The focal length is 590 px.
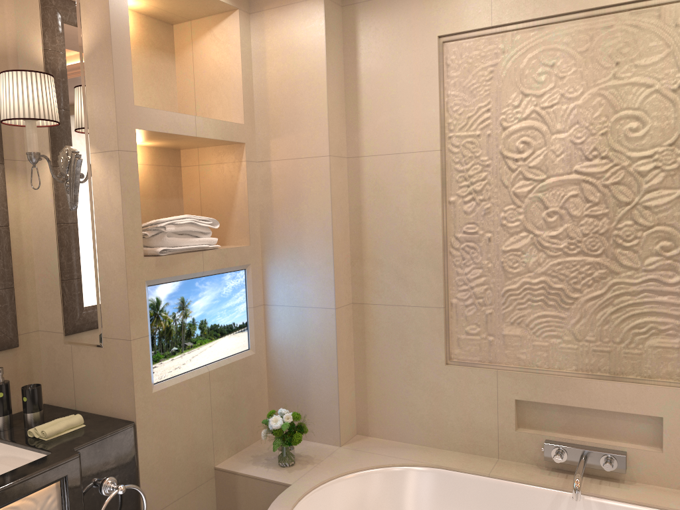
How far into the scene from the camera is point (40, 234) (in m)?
2.18

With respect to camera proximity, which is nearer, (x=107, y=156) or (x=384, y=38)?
(x=107, y=156)

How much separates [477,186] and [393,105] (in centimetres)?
49

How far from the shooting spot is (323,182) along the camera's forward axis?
2.46m

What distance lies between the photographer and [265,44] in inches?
100.0

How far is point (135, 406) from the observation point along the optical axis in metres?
2.02

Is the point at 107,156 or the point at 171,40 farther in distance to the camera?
the point at 171,40

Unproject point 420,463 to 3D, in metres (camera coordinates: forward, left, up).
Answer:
(2.34, -0.32, -0.83)

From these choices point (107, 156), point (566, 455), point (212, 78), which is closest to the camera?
point (107, 156)

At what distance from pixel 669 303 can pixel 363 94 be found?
4.66ft

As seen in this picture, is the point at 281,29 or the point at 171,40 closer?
the point at 281,29

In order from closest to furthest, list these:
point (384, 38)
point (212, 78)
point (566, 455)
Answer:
1. point (566, 455)
2. point (384, 38)
3. point (212, 78)

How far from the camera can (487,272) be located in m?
2.34

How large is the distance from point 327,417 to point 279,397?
254 millimetres

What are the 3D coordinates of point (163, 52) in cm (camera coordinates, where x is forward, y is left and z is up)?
(263, 79, 90)

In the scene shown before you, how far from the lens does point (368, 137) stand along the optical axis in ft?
8.22

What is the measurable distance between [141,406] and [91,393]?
22 cm

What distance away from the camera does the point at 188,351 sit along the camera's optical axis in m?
2.27

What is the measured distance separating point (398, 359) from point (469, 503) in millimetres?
624

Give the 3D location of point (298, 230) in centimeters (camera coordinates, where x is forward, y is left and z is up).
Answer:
(254, 18, 11)

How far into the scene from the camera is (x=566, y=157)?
7.10 ft

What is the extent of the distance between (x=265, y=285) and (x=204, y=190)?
1.69 ft

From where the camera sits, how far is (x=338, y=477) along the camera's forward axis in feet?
7.44
